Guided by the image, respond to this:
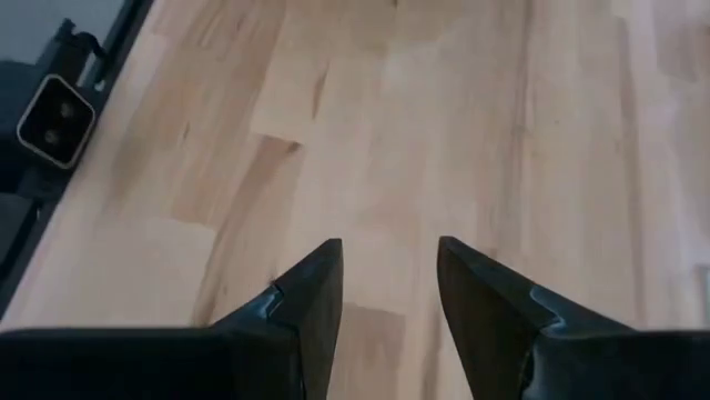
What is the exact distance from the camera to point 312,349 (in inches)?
2.61

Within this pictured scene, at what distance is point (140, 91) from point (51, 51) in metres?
0.05

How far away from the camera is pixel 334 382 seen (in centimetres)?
21.7

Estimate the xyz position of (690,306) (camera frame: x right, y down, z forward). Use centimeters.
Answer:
(25.9, 8.1, 27.4)

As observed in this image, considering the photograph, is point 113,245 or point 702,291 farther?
point 702,291

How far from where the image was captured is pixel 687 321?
27.0 centimetres

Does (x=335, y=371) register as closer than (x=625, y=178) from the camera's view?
Yes

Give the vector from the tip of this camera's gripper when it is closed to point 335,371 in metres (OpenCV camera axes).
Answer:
(-0.021, 0.086, 0.109)

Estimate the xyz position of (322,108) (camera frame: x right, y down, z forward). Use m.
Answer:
(-0.022, -0.067, 0.267)

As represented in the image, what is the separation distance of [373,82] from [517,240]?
161mm

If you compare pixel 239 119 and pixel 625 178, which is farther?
pixel 625 178

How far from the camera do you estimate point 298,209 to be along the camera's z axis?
243 mm

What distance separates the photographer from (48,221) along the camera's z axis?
21.3 centimetres

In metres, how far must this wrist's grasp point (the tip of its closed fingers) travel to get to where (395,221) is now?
0.14

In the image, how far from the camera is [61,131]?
0.20 m

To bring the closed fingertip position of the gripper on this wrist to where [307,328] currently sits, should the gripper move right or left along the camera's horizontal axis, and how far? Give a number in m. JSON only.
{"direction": "left", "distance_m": 0.018}

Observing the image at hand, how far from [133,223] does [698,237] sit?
0.42 metres

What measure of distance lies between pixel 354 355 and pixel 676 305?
25.1 cm

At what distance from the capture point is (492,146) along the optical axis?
0.28 metres

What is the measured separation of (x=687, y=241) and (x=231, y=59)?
387 mm

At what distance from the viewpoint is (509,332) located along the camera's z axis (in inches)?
2.59

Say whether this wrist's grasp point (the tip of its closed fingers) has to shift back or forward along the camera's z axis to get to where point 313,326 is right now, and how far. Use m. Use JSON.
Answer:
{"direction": "back", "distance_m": 0.043}

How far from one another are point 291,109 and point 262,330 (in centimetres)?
22.5

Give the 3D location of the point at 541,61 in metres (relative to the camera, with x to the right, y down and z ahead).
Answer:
(0.168, -0.122, 0.319)

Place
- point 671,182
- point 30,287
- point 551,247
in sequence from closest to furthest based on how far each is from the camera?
point 30,287, point 551,247, point 671,182

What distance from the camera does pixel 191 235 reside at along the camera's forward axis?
0.23 metres

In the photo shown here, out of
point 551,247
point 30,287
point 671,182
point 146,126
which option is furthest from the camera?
point 671,182
